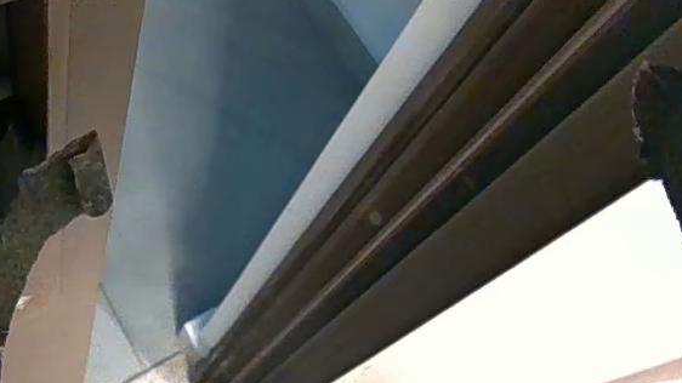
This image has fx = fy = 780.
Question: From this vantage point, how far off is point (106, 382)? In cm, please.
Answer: 110.6

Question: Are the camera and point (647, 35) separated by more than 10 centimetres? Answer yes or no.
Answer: yes

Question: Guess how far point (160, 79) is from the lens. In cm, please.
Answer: 129.1

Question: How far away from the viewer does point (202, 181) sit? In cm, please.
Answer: 126.4

